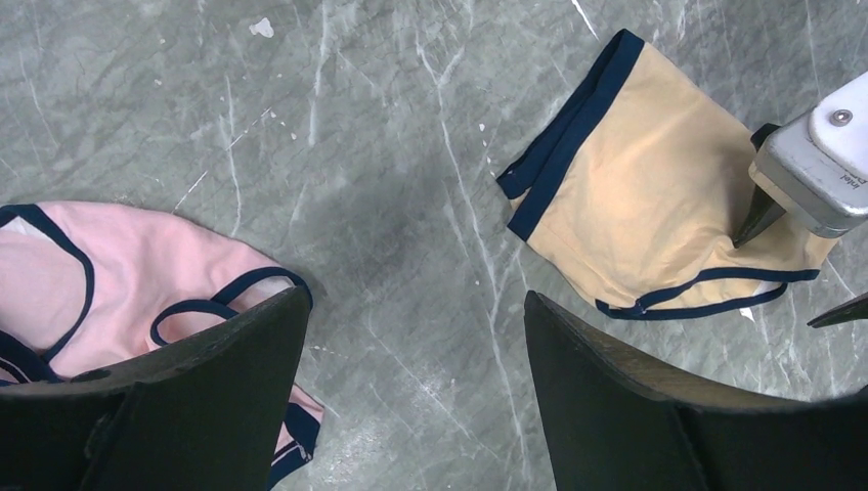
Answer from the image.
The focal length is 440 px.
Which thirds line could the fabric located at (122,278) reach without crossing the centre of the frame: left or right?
left
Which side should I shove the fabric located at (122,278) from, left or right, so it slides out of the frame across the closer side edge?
right
